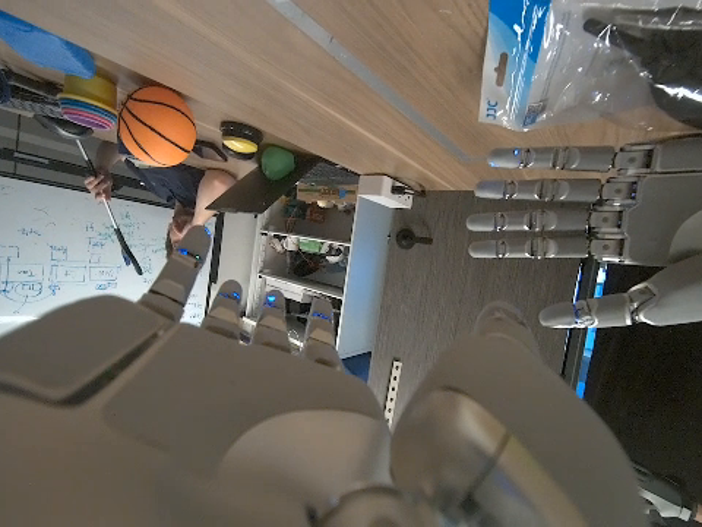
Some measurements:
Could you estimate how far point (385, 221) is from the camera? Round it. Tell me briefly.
Close to 2.01 m.
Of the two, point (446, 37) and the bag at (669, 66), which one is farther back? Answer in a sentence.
Point (446, 37) is the farther one.
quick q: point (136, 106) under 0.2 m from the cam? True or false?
False.
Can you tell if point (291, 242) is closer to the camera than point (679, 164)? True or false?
False.
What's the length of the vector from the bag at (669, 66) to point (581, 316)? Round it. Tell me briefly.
Roughly 0.21 m in a straight line.
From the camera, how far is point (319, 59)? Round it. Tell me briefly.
0.32 m from the camera.
